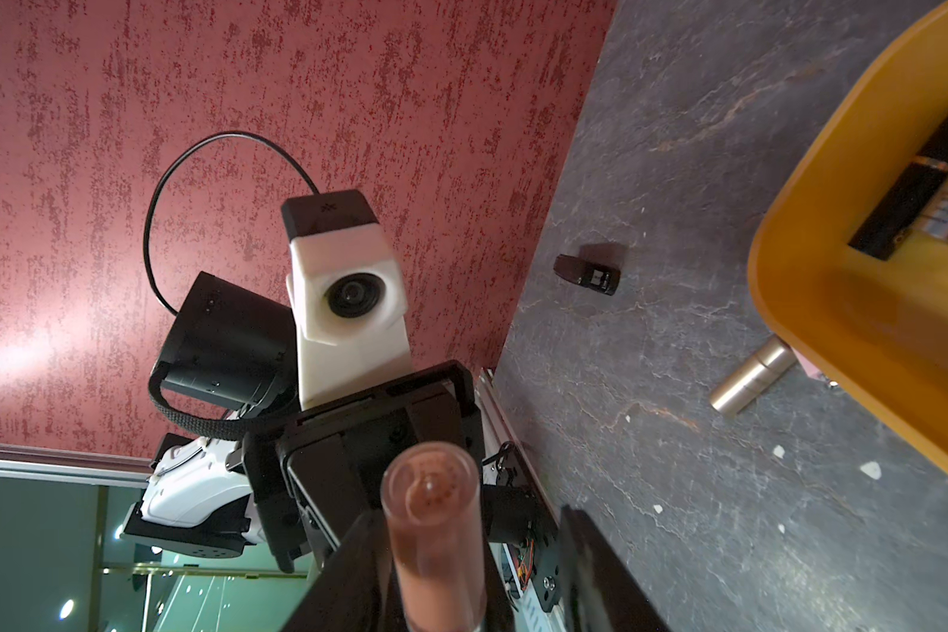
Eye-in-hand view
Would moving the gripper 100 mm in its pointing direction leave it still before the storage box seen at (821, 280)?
yes
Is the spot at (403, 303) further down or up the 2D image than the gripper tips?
up
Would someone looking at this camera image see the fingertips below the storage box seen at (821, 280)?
yes
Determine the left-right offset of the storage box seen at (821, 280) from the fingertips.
right by 215 mm
